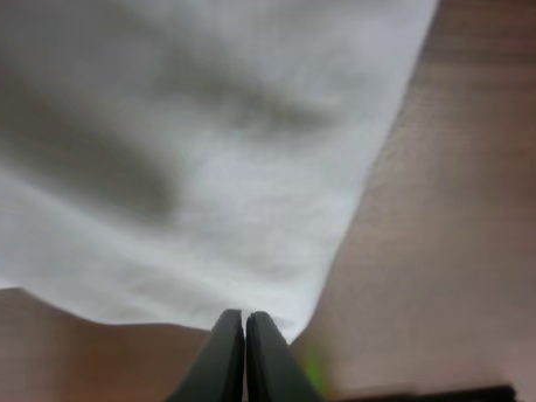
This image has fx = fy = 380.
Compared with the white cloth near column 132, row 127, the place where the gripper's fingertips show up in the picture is lower.
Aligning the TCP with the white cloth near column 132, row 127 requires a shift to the left.
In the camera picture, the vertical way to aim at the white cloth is up.
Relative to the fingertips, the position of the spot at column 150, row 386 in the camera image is lower.
